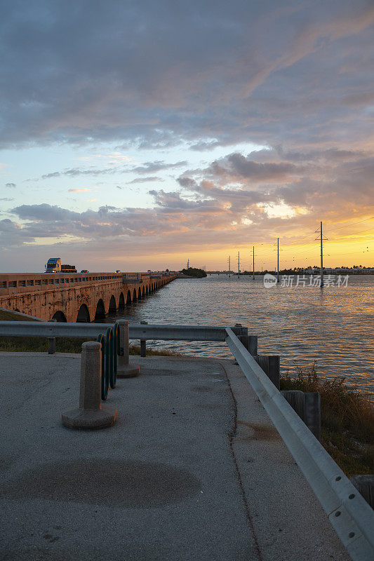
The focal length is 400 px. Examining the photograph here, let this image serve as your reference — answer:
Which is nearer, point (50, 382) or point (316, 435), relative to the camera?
point (316, 435)

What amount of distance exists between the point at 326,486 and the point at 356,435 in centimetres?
490

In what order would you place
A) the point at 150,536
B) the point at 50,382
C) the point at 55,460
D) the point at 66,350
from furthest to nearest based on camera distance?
the point at 66,350 → the point at 50,382 → the point at 55,460 → the point at 150,536

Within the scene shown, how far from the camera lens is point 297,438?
3.26 m

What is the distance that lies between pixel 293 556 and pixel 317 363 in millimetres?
17319

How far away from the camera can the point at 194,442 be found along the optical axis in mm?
4910

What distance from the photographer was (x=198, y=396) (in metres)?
6.83

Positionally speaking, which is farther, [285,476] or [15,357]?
[15,357]

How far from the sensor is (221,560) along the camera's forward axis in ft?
9.25

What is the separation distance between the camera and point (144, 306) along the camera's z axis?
64.2 m

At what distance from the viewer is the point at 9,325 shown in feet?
32.6

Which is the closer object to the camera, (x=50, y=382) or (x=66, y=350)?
(x=50, y=382)

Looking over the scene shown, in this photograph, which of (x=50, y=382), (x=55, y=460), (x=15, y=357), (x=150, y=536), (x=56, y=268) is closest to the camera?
(x=150, y=536)

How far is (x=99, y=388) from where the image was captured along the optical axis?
5566 millimetres

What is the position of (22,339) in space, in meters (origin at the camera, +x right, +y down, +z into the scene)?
(-5.74, 2.06, 13.96)

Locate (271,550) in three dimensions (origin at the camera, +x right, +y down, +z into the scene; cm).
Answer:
(62, 198, 295)

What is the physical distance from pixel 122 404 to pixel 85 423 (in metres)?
1.08

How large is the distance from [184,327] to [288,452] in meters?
5.10

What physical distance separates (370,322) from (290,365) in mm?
22244

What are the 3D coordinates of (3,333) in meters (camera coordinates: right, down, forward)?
(-4.57, 1.32, 9.97)

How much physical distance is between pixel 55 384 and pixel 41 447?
279cm

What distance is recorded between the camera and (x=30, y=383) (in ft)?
24.7

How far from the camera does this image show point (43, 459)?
4422 mm
